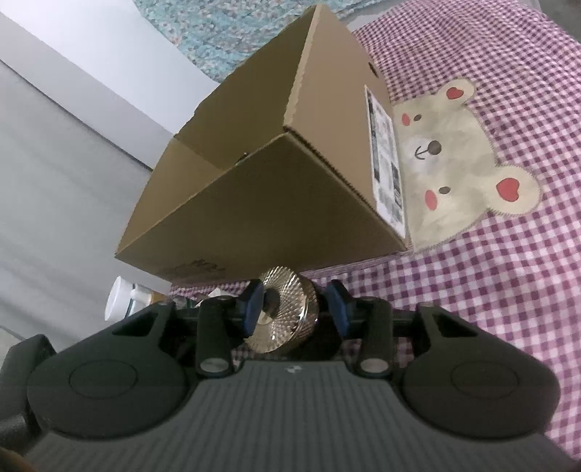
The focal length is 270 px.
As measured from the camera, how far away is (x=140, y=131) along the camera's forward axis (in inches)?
40.02

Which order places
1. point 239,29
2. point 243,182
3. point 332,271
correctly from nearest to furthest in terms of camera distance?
point 243,182, point 332,271, point 239,29

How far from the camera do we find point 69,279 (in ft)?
2.723

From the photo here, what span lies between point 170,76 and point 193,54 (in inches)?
9.82

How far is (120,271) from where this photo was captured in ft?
3.433

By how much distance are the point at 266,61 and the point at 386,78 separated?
15.0 centimetres

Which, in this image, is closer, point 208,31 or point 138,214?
point 138,214

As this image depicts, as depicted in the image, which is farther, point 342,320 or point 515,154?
point 515,154

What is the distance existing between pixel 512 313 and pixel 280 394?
136 millimetres

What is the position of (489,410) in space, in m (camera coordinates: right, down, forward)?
(0.040, 0.039, 0.035)

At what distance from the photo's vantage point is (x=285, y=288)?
14.1 centimetres

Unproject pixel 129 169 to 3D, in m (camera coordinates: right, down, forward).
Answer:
(-0.854, -0.289, 1.161)

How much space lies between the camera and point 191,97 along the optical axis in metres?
1.187

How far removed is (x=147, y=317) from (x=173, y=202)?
30.2cm

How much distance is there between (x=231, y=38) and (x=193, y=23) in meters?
0.245

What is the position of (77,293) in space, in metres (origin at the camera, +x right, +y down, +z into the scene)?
(-0.950, 0.290, 0.850)

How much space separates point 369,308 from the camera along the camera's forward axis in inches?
3.68

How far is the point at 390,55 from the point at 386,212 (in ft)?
0.941

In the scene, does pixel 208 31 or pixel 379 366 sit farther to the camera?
pixel 208 31

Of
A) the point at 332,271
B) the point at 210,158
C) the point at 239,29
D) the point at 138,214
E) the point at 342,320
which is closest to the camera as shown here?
the point at 342,320

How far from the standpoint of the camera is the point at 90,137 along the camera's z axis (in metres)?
1.000

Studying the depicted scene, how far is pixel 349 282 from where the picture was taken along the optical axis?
0.198m

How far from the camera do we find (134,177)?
3.871ft
